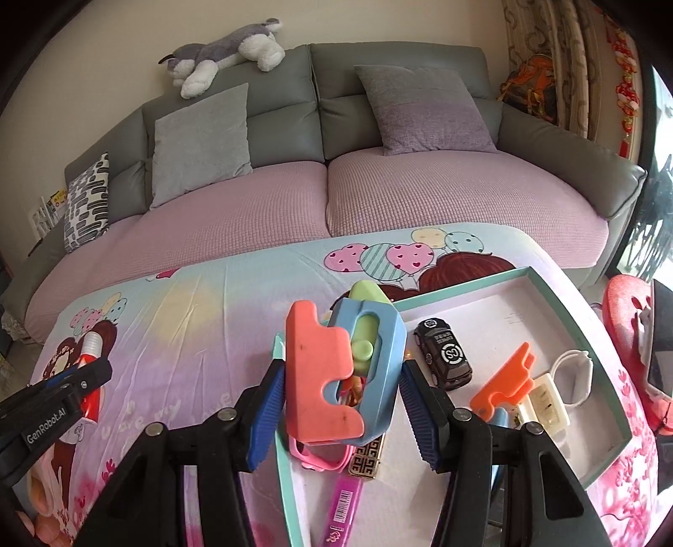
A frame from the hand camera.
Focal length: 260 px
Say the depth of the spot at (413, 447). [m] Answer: 0.171 metres
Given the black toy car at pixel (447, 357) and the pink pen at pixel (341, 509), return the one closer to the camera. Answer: the pink pen
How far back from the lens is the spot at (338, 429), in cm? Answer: 9.4 centimetres
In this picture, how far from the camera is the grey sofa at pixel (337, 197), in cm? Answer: 54.5 centimetres
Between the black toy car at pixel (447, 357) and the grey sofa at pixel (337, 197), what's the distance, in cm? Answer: 45.5 centimetres
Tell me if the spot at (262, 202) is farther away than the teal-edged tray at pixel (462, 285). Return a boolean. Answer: true
